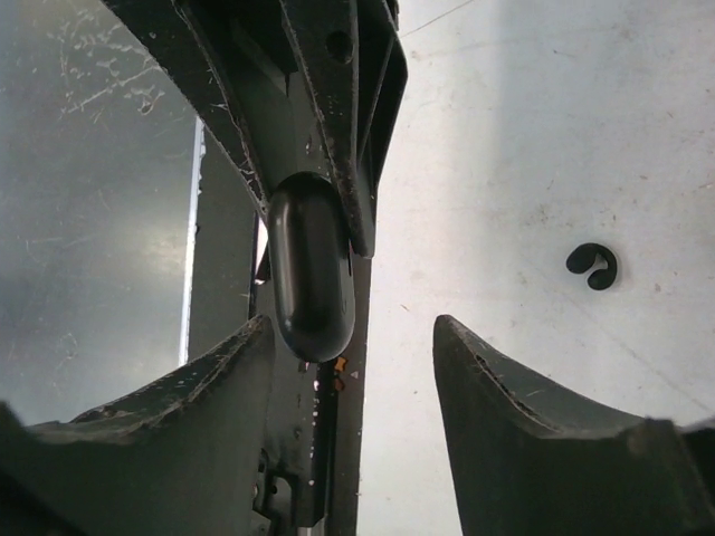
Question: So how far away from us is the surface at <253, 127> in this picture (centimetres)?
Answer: 16.1 cm

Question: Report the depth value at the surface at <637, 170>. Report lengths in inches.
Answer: 10.4 in

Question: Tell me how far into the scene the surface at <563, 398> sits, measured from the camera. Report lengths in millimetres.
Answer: 84 mm

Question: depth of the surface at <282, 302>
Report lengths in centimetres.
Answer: 16.0 cm

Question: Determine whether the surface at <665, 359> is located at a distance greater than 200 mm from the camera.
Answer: yes

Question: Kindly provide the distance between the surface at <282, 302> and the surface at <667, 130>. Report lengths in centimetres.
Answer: 23.3 cm

